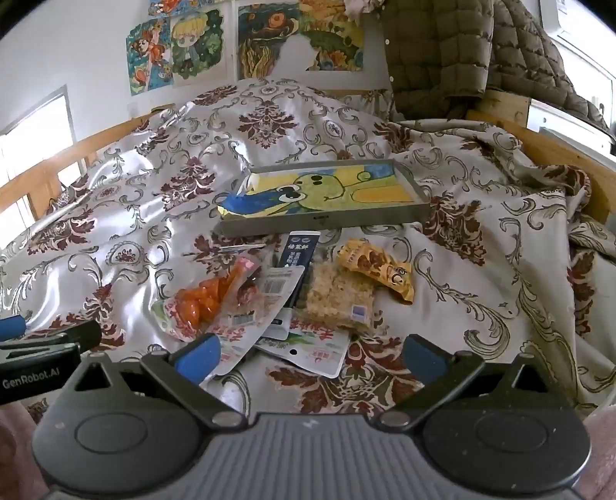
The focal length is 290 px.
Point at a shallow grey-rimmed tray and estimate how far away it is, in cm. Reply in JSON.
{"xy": [234, 226], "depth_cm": 46.5}
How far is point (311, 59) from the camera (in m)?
0.971
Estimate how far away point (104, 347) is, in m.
0.275
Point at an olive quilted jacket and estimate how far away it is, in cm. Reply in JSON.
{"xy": [447, 51], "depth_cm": 53.1}
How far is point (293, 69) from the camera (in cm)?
99.8
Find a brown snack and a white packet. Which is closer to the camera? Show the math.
Brown snack: at (358, 255), depth ≈ 35.6 cm
White packet: at (317, 348), depth ≈ 28.8 cm
Compare the depths: 28.8 < 35.6
Answer: white packet
